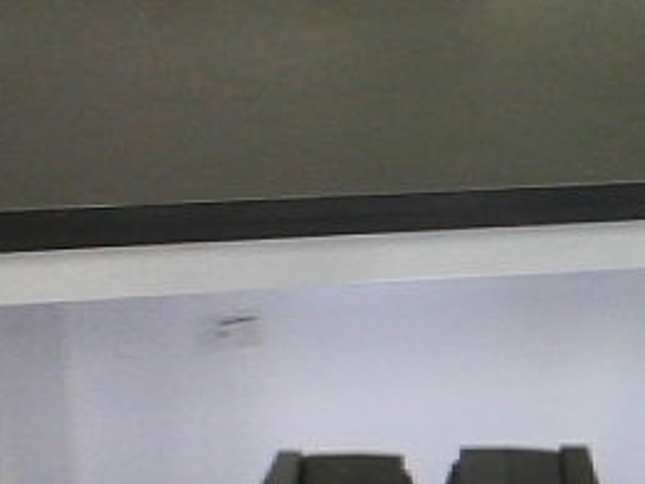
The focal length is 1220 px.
Please compute the straight-line distance between point [149, 472] and point [475, 183]. [cm] Answer in a sentence.

The direct distance between point [149, 472] and point [475, 183] works out to 59.3 cm.

Please compute the straight-line distance between point [441, 455] and point [522, 65]. [cm] Answer in a sentence.

The direct distance between point [441, 455] and point [522, 65] works out to 47.6 cm.

Please compute the straight-line distance between point [117, 317] and point [112, 322]. [cm] Answer in a sentence.

The direct distance between point [117, 317] and point [112, 322] works out to 0.7 cm.

